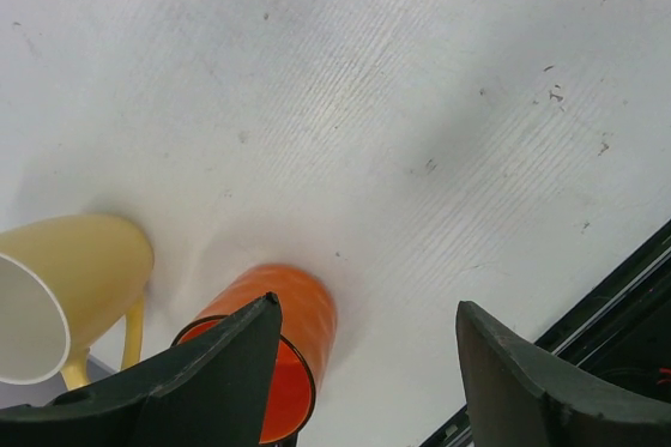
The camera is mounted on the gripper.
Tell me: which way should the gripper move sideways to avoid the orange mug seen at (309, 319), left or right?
right
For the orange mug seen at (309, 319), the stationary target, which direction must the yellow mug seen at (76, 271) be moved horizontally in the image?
right
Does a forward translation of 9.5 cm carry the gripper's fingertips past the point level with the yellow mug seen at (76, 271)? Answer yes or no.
yes
